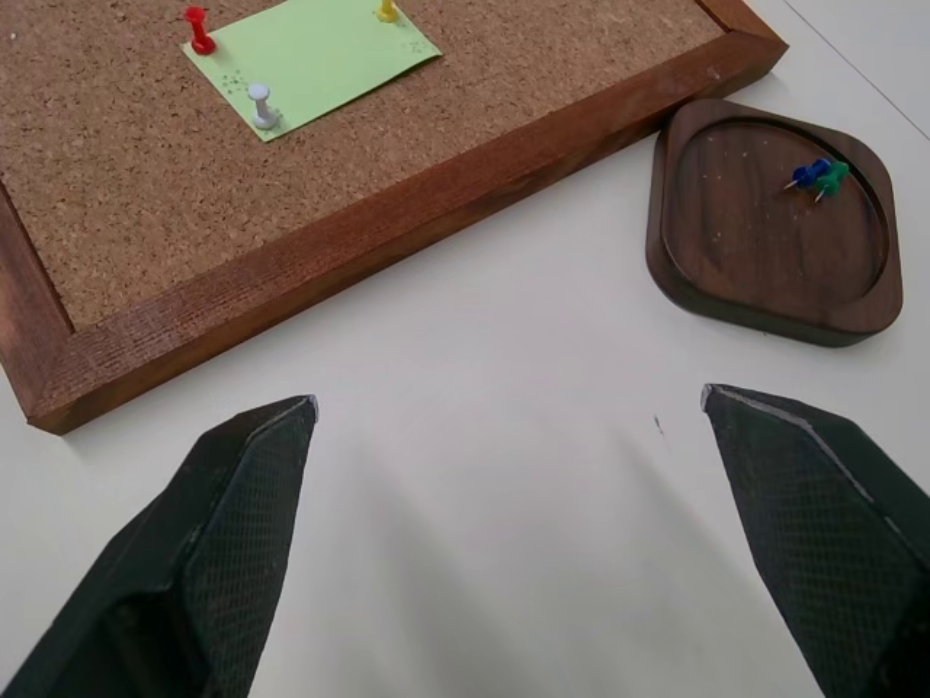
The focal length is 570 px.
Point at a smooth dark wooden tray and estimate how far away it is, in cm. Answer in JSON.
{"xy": [770, 221], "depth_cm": 20.1}
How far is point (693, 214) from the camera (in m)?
0.197
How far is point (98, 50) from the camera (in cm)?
18.8
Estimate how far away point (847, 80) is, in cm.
24.9
